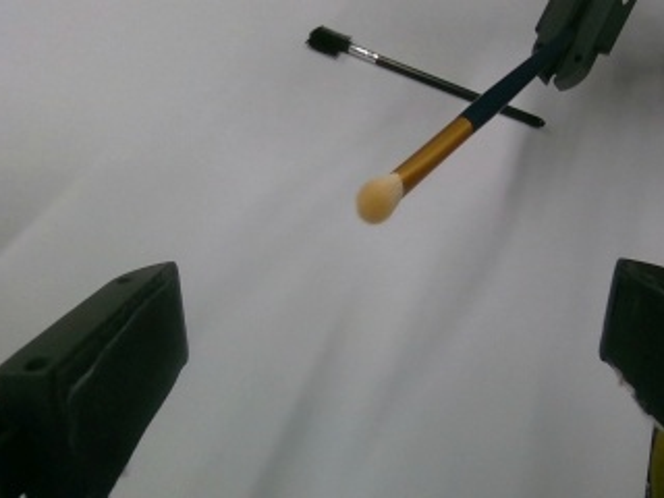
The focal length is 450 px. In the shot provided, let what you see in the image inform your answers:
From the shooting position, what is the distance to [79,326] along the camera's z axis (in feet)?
0.225

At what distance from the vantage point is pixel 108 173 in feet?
0.763

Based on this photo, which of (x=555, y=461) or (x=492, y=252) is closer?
(x=555, y=461)

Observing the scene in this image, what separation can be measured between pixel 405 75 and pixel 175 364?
0.258 meters

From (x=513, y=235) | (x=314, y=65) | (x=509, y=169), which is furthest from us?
(x=314, y=65)

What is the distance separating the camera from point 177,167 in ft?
0.781

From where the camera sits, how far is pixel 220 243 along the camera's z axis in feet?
0.708

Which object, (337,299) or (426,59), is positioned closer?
(337,299)

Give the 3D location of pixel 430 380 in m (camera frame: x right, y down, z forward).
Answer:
(0.042, 0.056, 0.188)

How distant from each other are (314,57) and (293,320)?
0.184 metres

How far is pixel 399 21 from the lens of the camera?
32.3 centimetres

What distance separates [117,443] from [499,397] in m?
0.159

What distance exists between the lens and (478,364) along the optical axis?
7.61 inches

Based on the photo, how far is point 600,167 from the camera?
262mm

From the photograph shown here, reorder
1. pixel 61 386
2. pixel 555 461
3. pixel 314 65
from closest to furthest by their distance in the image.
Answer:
pixel 61 386 < pixel 555 461 < pixel 314 65

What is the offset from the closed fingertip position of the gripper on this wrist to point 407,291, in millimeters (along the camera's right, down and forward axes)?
(22, 12, 97)

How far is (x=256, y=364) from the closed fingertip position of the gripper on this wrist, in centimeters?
9.5

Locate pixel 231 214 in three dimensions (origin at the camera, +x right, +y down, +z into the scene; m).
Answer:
(-0.049, -0.017, 0.225)

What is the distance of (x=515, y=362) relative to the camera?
0.195 meters

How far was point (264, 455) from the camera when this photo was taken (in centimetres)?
16.9

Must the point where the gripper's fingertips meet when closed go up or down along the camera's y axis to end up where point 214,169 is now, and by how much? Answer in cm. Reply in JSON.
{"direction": "up", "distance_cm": 4.9}

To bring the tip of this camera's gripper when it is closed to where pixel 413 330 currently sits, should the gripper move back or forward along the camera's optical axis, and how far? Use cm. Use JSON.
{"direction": "forward", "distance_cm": 8.7}

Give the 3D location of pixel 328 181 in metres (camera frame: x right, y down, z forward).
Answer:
(-0.001, -0.036, 0.241)

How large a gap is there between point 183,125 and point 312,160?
0.075 m

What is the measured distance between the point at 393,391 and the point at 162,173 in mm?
157

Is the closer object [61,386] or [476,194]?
[61,386]

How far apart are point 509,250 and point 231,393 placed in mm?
150
